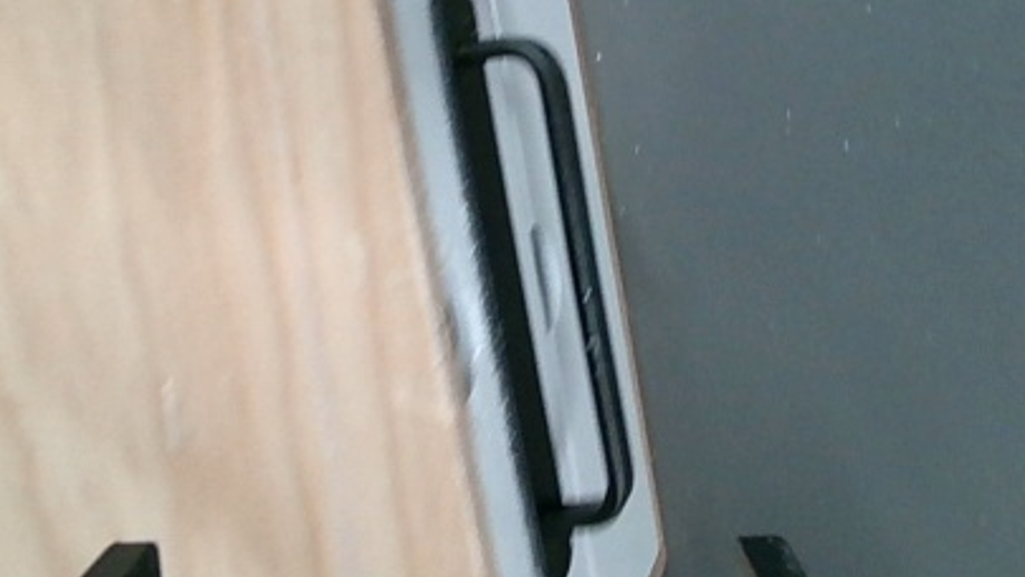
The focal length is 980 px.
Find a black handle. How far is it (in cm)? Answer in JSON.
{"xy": [560, 514], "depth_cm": 33.0}
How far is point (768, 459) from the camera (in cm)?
47.1
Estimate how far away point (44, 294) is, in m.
0.324
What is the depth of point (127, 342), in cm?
31.6
